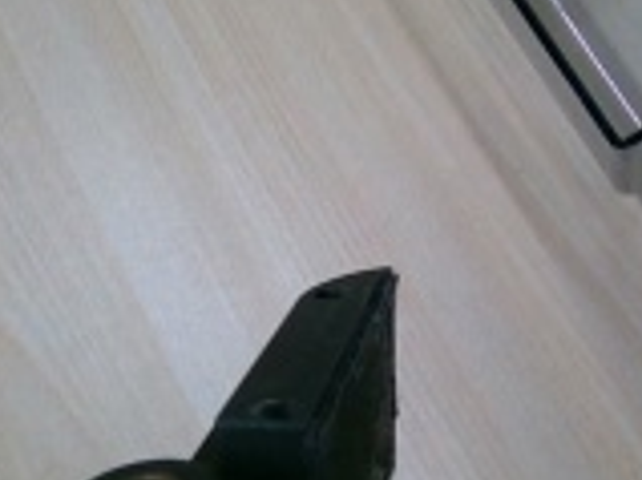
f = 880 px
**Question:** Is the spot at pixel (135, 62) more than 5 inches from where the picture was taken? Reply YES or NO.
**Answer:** YES.

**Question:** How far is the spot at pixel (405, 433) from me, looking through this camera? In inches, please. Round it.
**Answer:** Approximately 8 inches.

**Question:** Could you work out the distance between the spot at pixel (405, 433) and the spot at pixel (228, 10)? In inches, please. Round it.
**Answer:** Approximately 5 inches.

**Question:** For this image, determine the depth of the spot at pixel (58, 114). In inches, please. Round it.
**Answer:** Approximately 9 inches.

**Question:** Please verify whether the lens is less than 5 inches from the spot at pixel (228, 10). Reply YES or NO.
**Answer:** NO.

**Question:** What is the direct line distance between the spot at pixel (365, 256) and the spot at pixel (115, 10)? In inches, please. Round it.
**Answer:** Approximately 4 inches.

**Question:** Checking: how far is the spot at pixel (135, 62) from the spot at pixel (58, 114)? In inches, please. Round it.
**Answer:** Approximately 1 inch.

